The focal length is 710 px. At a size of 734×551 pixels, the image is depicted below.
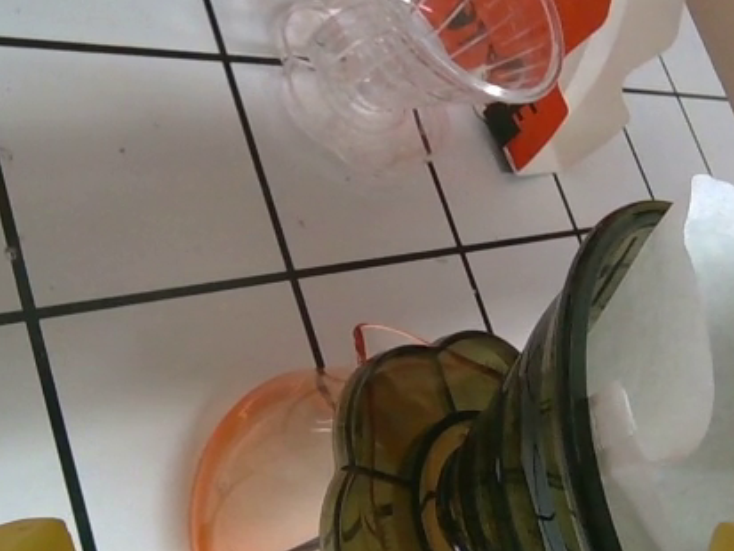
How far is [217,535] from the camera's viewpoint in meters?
0.230

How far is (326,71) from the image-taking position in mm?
332

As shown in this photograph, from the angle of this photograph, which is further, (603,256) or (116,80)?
(116,80)

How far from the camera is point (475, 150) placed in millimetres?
384

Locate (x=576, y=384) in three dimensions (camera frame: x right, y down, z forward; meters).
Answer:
(0.032, 0.017, 0.106)

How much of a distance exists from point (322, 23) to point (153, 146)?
0.119 m

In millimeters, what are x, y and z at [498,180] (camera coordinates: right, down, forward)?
(72, -52, 386)

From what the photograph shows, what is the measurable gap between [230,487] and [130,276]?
8.1 centimetres

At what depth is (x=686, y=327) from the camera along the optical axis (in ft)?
0.340

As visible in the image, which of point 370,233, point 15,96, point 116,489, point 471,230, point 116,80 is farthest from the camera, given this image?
point 471,230

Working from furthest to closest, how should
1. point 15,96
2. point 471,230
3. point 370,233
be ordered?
point 471,230, point 370,233, point 15,96

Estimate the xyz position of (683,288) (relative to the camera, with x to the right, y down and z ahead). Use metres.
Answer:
(0.048, 0.002, 0.106)

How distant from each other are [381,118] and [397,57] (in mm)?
71

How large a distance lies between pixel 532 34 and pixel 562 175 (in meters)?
0.128

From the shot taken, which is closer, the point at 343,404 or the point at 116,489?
the point at 343,404

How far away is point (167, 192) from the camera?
26.7 cm

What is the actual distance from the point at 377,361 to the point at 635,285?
0.256 feet

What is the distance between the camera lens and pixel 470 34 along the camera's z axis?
1.088ft

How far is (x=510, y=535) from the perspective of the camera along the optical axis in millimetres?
133

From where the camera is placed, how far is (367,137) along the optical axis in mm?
334

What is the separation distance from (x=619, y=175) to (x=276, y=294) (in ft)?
0.931

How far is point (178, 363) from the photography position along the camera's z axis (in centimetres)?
24.6
